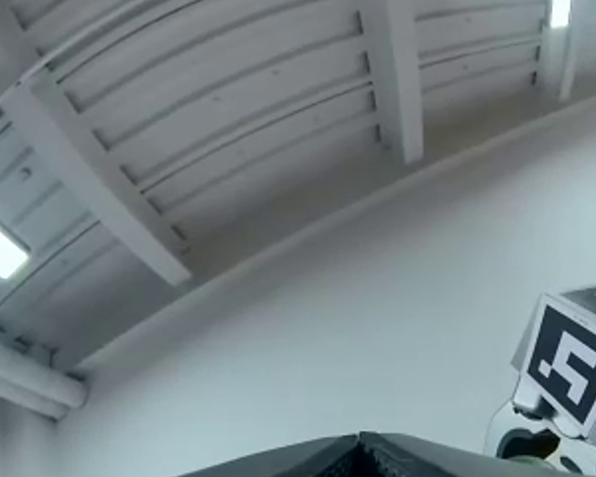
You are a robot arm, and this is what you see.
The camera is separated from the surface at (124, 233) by 130.8 centimetres.
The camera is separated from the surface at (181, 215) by 159.1 centimetres.
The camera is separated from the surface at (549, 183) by 131.8 centimetres.
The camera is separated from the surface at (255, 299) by 156.4 centimetres.
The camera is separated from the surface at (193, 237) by 169.0 centimetres.
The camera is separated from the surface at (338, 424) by 102.8 centimetres.
